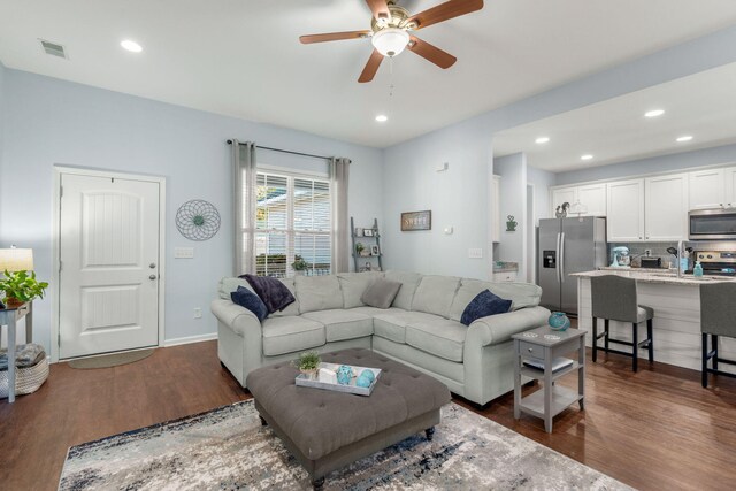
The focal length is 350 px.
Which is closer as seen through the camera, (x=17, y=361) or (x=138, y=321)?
(x=17, y=361)

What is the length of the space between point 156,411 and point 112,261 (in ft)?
7.03

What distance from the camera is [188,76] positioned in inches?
139

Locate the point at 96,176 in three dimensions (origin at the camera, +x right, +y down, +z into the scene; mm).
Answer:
(-3009, -763, 3865)

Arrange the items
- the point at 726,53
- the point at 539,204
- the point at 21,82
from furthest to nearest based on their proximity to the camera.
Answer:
the point at 539,204
the point at 21,82
the point at 726,53

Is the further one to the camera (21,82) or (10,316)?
(21,82)

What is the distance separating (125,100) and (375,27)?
3.24m

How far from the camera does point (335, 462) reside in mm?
1755

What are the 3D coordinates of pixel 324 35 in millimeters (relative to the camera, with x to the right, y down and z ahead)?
(-288, -1406, 2334)

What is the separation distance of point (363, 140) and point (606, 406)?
4.67m

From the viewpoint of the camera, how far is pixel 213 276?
455 cm

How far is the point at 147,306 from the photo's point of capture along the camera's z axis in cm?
414

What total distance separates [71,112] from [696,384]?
6661mm

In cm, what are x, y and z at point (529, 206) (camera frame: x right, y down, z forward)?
(307, -74, 663)

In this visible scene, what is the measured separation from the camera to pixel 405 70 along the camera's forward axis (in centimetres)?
342

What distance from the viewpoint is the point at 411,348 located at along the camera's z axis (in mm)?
3207

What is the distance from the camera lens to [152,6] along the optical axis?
250 cm

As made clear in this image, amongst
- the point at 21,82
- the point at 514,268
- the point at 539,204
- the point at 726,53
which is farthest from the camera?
the point at 539,204

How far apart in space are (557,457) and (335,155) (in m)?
4.79

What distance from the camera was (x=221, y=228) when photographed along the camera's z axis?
4.62 metres

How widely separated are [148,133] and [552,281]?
21.3ft

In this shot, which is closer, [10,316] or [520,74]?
[10,316]

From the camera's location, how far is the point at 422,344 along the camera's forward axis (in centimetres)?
304
